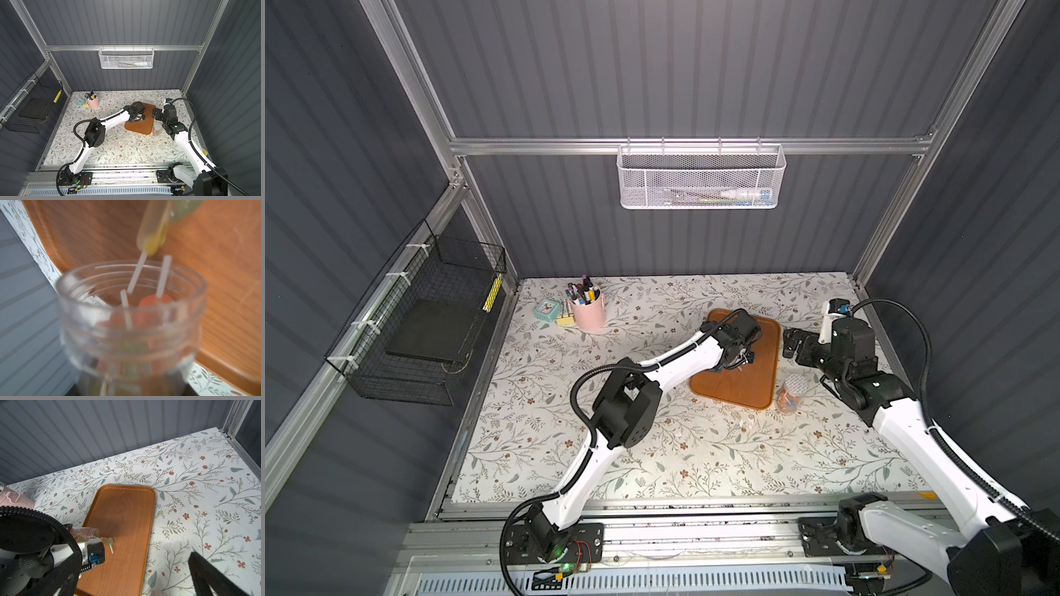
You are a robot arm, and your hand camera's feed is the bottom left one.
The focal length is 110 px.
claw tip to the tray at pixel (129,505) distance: 26.8 centimetres
